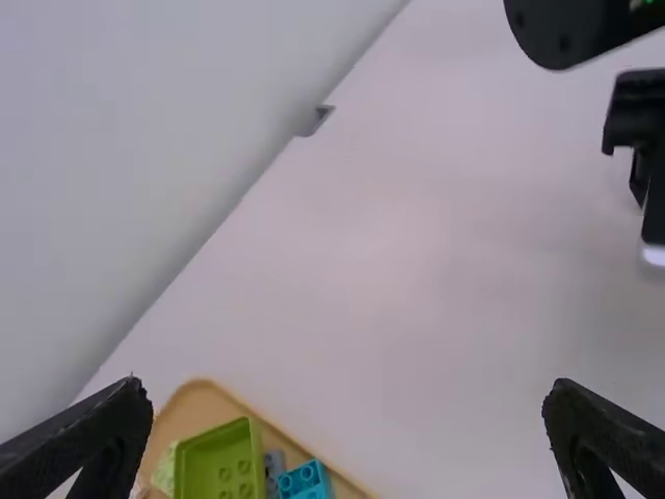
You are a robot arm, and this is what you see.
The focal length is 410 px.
Depth comparison of the surface at [544, 209] and the surface at [68, 436]: the farther is the surface at [544, 209].
The surface at [453, 152] lies at roughly 44 cm from the camera.
The image puts the surface at [237, 108] at a depth of 52 cm.
